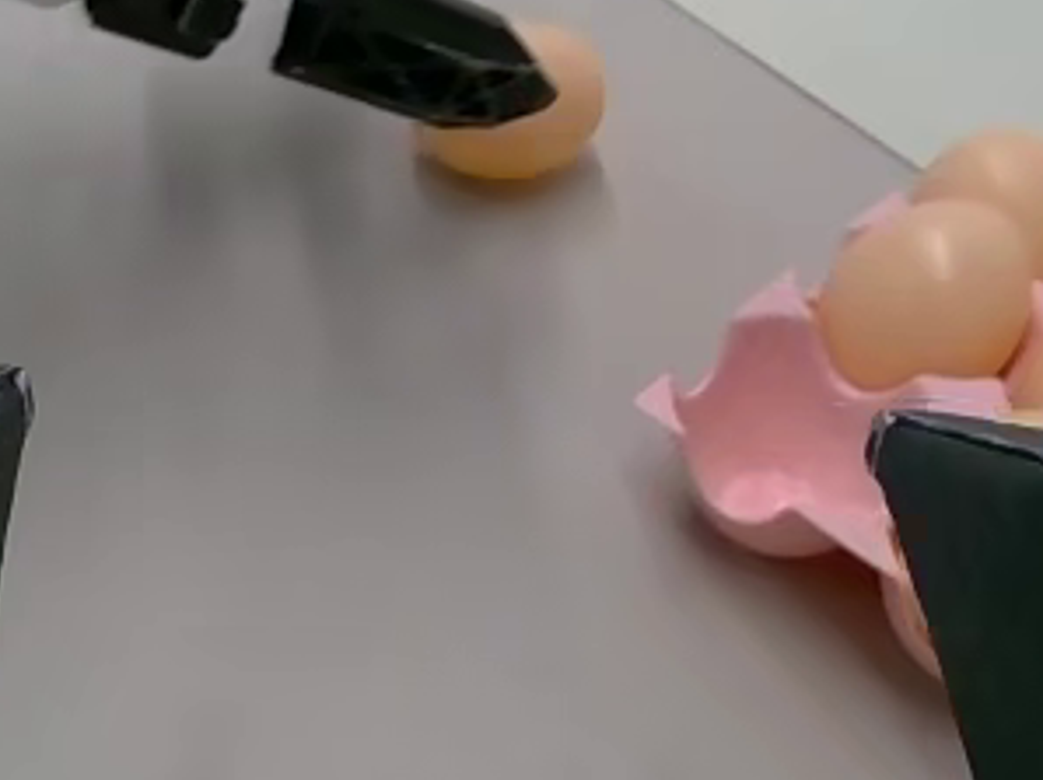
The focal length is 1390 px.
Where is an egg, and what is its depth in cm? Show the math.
Location: (922, 295)
Opposite edges: (815, 307), (1027, 281)
Size in pixels = sqrt((1027 - 815)^2 + (307 - 281)^2) = 214 px
Actual size: about 4.2 cm
Distance = focal length * actual size / size in pixels = 1390 * 4.2 / 214 = 27.3 cm
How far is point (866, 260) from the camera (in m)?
0.286
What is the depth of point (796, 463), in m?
0.274
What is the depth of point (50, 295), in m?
0.309
